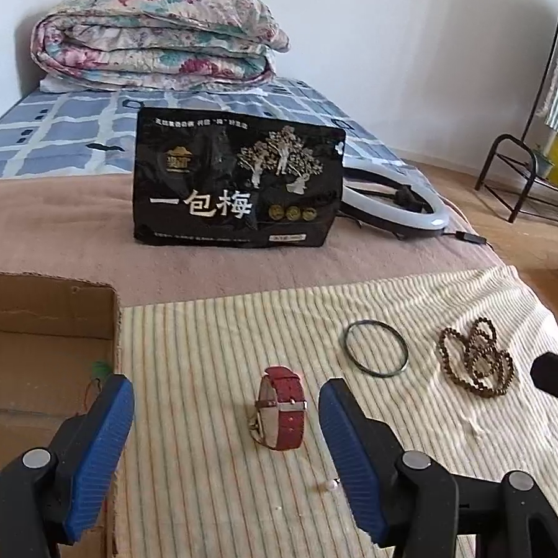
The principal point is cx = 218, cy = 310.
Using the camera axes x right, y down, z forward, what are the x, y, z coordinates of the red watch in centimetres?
(3.7, 8.0, 23.2)
